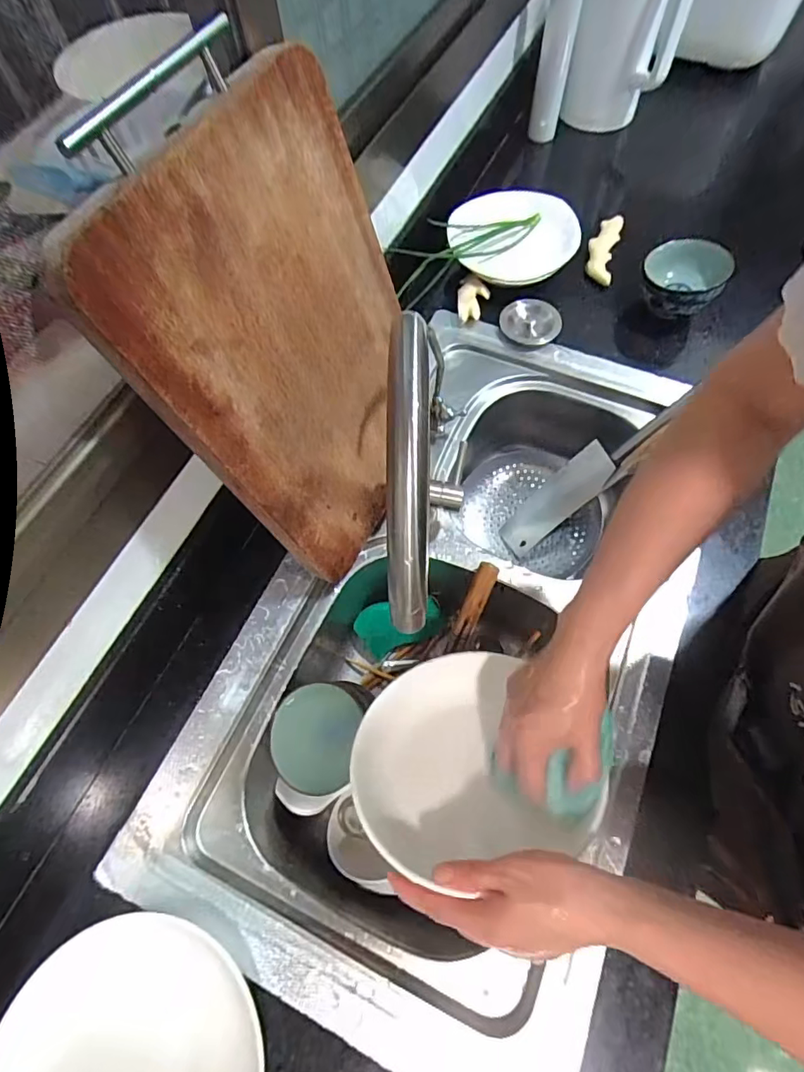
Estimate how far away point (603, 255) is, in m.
0.763
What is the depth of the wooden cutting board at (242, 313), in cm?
45.6
